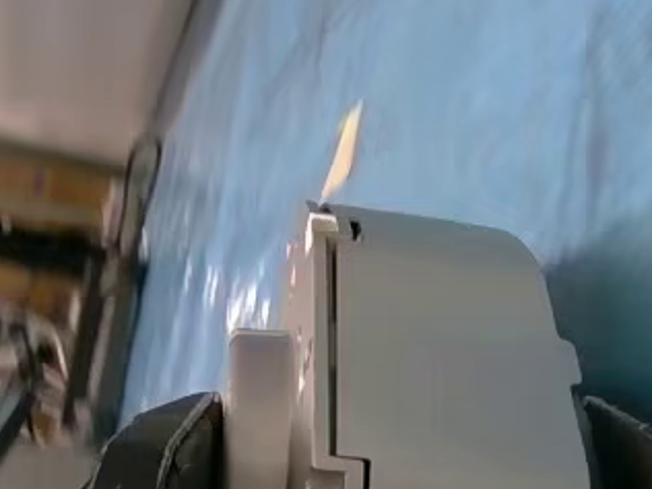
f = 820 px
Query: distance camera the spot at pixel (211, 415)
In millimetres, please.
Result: About 91 mm.
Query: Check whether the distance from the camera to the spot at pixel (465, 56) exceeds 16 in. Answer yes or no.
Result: no
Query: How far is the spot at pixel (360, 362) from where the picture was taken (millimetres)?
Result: It's roughly 85 mm from the lens.
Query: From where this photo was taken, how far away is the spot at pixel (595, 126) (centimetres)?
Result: It's 12.5 cm away.
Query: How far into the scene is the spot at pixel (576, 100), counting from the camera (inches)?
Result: Its depth is about 5.2 in.
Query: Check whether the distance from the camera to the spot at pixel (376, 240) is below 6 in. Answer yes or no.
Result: yes
